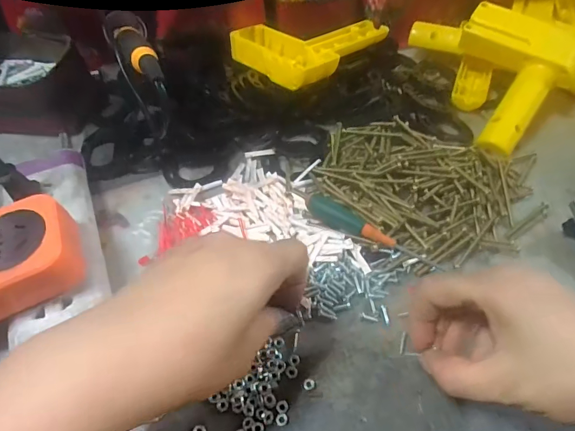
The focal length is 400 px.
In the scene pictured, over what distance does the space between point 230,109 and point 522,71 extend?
0.285 meters

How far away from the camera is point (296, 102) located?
39.7 centimetres

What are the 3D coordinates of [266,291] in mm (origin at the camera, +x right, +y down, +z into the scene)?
(-10, 35, 187)

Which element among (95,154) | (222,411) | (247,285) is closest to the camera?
(247,285)

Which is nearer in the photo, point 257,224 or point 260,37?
point 257,224

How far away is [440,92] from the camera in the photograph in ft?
1.395

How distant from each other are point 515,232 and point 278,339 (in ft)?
0.706

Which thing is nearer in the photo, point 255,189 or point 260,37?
point 255,189

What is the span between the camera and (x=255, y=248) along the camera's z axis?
0.621 feet

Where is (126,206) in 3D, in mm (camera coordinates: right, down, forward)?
(-136, -8, 337)

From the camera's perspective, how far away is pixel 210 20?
404 mm

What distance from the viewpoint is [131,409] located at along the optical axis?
0.144m

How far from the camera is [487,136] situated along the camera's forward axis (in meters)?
0.373

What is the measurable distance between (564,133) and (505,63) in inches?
3.73

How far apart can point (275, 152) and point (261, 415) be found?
221mm

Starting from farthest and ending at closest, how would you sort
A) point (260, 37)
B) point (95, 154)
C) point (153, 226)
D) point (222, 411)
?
point (260, 37) → point (95, 154) → point (153, 226) → point (222, 411)

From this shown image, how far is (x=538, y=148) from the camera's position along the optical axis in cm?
38.6

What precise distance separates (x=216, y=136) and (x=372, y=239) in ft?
0.588

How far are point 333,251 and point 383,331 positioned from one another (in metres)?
0.067

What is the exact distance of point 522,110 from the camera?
370mm

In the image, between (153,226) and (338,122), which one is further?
(338,122)

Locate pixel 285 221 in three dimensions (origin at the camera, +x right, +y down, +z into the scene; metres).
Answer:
(-0.002, 0.005, 0.326)

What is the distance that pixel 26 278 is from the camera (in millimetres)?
230
